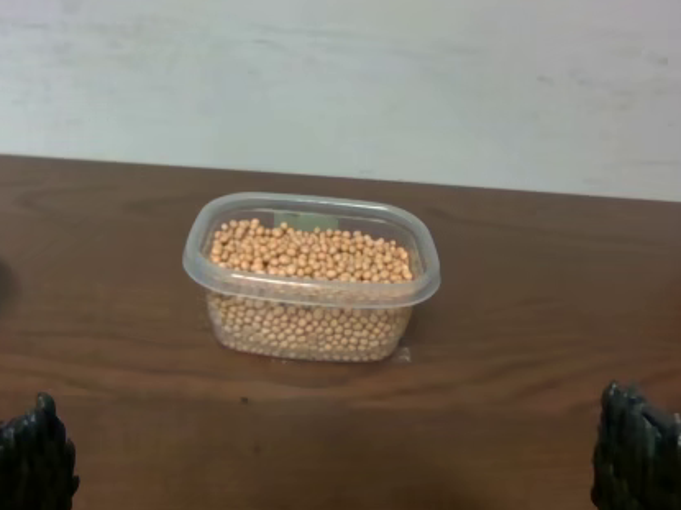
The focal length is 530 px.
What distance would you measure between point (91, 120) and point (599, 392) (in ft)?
1.786

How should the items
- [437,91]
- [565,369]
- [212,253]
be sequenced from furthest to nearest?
[437,91], [565,369], [212,253]

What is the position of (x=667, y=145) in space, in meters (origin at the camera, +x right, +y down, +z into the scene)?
(0.379, -0.128, 0.630)

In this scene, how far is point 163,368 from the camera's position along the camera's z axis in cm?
33.4

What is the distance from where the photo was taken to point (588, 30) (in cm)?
55.8

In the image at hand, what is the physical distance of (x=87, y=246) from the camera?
1.463 feet

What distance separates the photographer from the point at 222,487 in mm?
267

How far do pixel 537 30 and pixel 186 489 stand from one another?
0.534 m

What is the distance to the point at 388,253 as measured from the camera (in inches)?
14.89

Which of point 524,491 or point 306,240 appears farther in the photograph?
point 306,240

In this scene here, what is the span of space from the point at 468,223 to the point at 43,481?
49.7cm

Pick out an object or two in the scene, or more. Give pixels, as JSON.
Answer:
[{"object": "clear plastic tub", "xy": [312, 273]}]

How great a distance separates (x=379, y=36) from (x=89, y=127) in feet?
1.070

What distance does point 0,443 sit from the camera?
0.081 meters

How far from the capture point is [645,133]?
621 millimetres

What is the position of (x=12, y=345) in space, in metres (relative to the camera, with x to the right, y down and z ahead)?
(-0.215, 0.059, 0.338)

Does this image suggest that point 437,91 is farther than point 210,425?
Yes

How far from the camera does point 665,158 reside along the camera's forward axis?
63.8 cm
